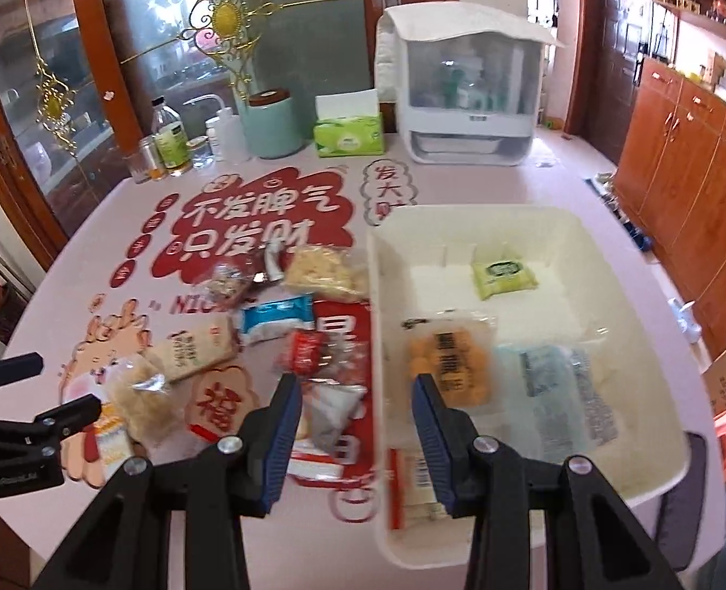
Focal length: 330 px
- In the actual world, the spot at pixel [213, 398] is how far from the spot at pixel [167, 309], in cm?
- 16.1 centimeters.
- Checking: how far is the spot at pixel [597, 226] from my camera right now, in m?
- 0.432 meters.
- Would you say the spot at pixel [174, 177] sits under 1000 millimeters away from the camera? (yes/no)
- Yes.
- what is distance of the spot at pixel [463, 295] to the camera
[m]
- 0.358 meters.
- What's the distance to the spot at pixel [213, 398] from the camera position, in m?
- 0.298 meters.
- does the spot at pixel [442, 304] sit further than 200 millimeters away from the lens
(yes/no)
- Yes.
